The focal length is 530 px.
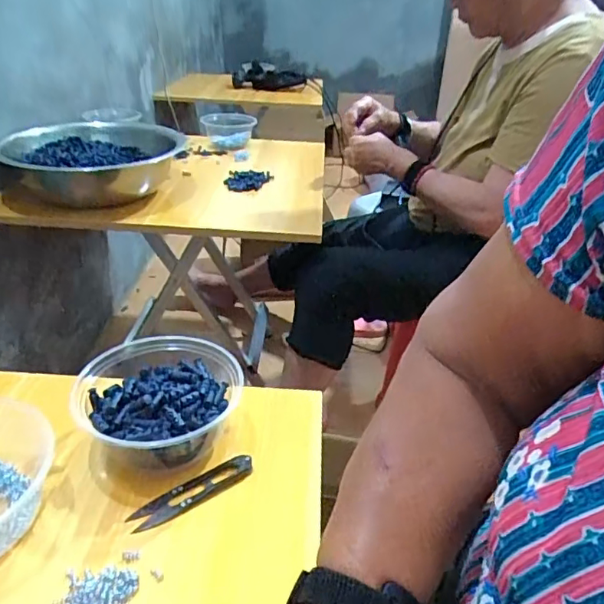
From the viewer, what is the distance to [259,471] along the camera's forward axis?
44.0 centimetres

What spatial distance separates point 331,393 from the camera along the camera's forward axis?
1248 mm

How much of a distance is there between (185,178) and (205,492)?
0.78 m

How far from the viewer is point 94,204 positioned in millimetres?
897

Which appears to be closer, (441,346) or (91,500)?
(441,346)

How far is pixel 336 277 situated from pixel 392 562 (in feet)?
2.34

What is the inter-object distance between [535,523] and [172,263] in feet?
3.17

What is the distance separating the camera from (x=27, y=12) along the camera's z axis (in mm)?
848

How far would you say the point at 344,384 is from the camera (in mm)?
1285

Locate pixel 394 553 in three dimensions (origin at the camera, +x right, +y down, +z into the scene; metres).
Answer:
(0.047, 0.128, 0.269)

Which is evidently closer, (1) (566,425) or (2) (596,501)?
(2) (596,501)

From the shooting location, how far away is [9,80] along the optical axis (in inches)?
36.36

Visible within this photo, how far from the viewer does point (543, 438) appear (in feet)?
0.78

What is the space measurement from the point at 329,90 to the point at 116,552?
8.762ft

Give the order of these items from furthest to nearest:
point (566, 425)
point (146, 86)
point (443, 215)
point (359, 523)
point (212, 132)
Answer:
point (146, 86) > point (212, 132) > point (443, 215) > point (359, 523) > point (566, 425)

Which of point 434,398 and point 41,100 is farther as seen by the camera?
point 41,100

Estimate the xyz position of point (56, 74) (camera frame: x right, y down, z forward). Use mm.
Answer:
(-482, -446, 1041)

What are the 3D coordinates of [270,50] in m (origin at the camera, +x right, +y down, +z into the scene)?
(-0.118, -0.956, 2.011)

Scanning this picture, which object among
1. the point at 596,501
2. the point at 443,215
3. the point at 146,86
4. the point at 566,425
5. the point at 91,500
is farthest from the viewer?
the point at 146,86

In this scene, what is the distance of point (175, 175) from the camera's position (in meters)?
1.07

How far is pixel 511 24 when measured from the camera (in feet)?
2.99

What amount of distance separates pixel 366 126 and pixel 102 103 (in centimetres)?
62.7
